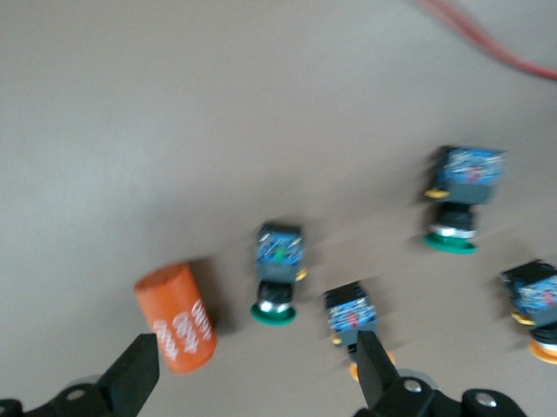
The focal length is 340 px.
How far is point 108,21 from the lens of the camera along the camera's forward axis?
9.44 inches

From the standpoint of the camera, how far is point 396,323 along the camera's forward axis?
0.993ft

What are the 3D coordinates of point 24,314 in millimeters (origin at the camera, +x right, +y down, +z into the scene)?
(-240, 95, 312)

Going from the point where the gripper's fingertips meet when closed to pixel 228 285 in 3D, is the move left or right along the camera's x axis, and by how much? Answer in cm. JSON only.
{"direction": "left", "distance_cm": 3.6}

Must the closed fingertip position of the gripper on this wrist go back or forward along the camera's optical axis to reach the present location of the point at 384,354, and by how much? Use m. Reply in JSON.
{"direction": "back", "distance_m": 0.039}

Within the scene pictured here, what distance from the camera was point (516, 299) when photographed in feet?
0.91

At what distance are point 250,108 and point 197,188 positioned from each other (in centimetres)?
7.6

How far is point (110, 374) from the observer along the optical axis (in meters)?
0.12

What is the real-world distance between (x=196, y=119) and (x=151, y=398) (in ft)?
0.91

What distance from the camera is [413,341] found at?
1.008 feet

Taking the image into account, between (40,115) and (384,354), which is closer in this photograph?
(384,354)

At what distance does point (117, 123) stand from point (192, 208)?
0.09m

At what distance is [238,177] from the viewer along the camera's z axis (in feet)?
0.89

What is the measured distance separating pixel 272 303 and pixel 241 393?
0.417ft

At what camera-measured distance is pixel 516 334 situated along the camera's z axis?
0.989 ft

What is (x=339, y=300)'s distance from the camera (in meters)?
0.28

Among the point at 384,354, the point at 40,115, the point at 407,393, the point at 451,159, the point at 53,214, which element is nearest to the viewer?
the point at 407,393

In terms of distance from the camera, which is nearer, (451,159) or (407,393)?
(407,393)

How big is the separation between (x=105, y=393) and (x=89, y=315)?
238mm

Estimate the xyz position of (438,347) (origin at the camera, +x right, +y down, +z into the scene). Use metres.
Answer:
(0.144, 0.124, 0.308)

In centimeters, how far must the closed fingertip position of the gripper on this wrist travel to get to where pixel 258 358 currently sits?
17.3

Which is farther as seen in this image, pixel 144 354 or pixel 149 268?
pixel 149 268

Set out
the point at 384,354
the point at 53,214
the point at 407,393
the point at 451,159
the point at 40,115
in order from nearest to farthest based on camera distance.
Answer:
1. the point at 407,393
2. the point at 384,354
3. the point at 451,159
4. the point at 40,115
5. the point at 53,214

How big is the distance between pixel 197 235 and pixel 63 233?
0.12m

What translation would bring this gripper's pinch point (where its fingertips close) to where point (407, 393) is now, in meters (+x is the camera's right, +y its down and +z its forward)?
(0.049, -0.008, -0.063)

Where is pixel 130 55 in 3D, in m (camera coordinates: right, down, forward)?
(-0.110, -0.116, 0.246)

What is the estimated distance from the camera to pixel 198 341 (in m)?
0.28
